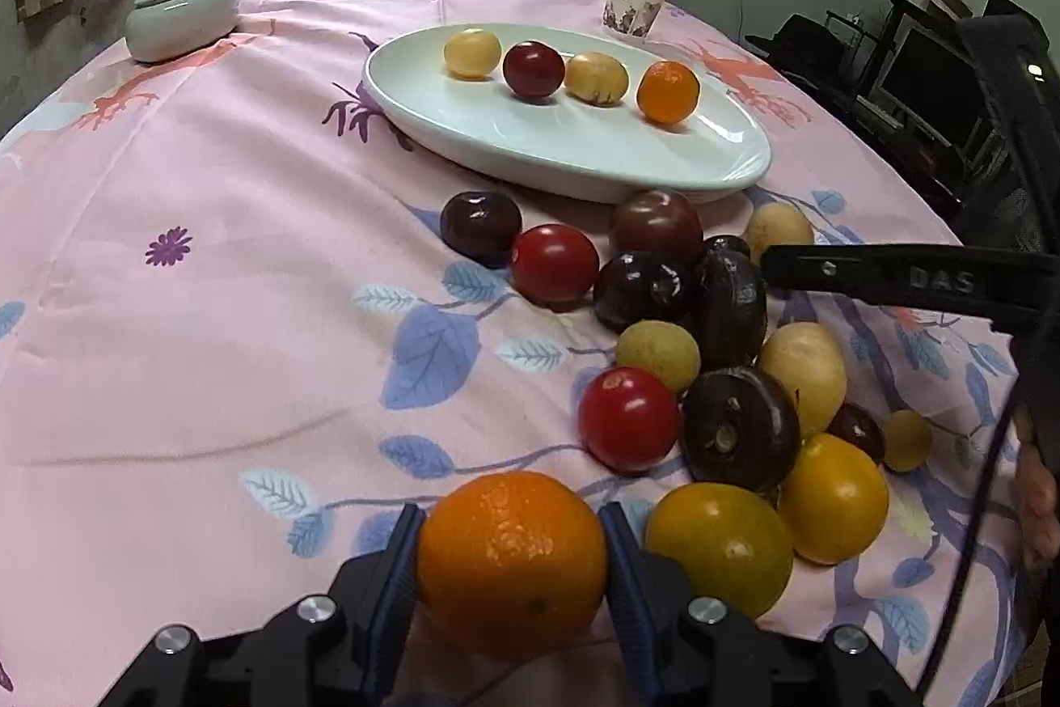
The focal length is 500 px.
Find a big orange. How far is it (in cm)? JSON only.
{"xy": [511, 549], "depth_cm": 9.5}
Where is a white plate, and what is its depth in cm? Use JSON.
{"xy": [570, 148], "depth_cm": 25.5}
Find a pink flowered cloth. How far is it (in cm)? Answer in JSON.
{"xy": [170, 367], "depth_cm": 14.9}
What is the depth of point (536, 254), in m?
0.172
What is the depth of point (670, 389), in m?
0.153
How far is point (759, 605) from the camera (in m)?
0.104
